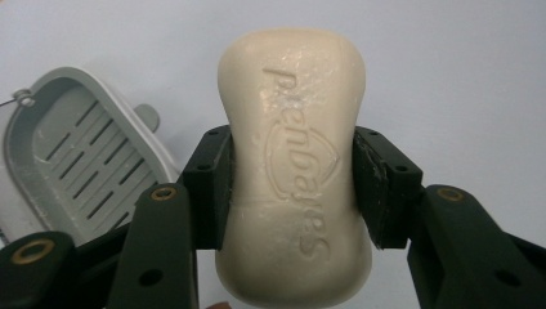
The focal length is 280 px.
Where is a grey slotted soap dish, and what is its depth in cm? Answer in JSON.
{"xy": [85, 155], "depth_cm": 17.2}
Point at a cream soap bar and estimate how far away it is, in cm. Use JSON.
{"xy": [294, 254], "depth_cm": 7.7}
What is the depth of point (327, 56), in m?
0.079
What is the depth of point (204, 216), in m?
0.075
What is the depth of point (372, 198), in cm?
7.9
